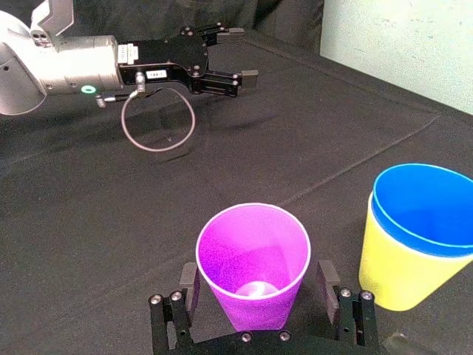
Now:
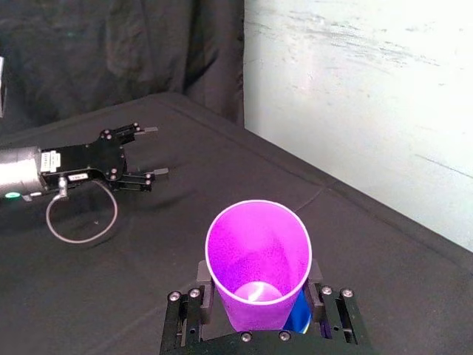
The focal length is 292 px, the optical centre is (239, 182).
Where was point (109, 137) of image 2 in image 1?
[190, 33]
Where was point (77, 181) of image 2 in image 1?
[155, 80]
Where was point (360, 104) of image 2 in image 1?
out of view
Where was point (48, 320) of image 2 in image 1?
[123, 226]
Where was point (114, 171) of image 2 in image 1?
[196, 67]
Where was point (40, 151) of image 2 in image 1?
[116, 43]
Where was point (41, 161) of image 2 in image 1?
[117, 53]
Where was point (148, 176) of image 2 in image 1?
[235, 76]
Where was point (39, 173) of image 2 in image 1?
[116, 65]
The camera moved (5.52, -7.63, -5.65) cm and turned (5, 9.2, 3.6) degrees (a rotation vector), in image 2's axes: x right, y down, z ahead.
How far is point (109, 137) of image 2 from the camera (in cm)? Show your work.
Match in image 1: (190, 33)
Lens distortion: small
Without the rotation = (190, 33) rotated by (-5, -9.2, -3.6) degrees = (134, 63)
Shift in y = 63 - 137 = -74 px
Pixels from centre = 63 - 182 = -119 px
Depth = (focal length * move down - pixels from centre * move ahead) / shift = (292 * (-7.63) - (-119) * (-5.65)) / (-74) = (-2227.96 - 672.35) / (-74) = -2900.31 / (-74) = 39.2 cm
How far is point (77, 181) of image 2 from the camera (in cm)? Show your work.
Match in image 1: (155, 80)
Lens distortion: small
Without the rotation = (155, 80) rotated by (-5, -9.2, -3.6) degrees = (98, 110)
Shift in y = 110 - 181 = -71 px
Pixels from centre = 110 - 182 = -72 px
Depth = (focal length * move down - pixels from centre * move ahead) / shift = (292 * (-7.63) - (-72) * (-5.65)) / (-71) = (-2227.96 - 406.8) / (-71) = -2634.76 / (-71) = 37.1 cm
